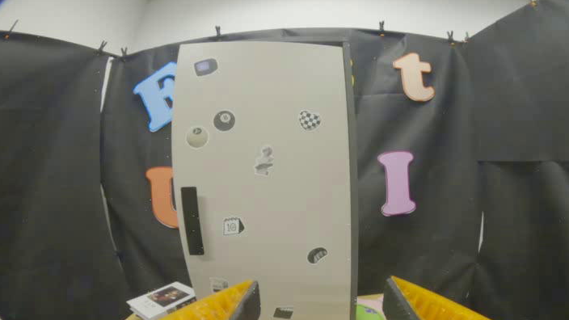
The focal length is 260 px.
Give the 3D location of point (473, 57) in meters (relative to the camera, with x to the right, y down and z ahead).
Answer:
(0.956, -0.666, 1.040)

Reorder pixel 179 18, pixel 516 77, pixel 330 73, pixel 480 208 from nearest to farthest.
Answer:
pixel 330 73 → pixel 516 77 → pixel 480 208 → pixel 179 18

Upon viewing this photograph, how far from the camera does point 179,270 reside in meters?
1.174

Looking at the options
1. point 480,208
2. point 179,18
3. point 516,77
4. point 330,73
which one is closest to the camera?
point 330,73

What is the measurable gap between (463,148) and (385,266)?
0.780 m

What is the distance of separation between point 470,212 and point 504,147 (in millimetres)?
418

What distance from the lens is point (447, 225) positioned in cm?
108.8

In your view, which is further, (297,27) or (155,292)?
(297,27)

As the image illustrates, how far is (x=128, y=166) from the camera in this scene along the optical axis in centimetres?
123.4

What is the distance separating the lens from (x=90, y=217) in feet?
3.620

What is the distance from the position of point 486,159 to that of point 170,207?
1580 mm

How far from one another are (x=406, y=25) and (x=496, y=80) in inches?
25.14

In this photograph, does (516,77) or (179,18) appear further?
(179,18)

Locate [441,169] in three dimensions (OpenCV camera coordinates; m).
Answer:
(0.752, 0.034, 1.117)

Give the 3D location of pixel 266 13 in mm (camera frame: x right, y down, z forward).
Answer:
(-140, -1038, 1395)

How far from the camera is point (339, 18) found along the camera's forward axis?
51.78 inches

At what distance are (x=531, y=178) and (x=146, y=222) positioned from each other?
182.7 centimetres

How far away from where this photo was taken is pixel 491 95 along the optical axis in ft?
3.145

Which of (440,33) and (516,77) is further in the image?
(440,33)

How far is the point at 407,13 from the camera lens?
1.248 meters

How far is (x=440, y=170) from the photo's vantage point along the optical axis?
1.117m

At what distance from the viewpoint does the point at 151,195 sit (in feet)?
4.036

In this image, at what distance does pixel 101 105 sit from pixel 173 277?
1189 millimetres
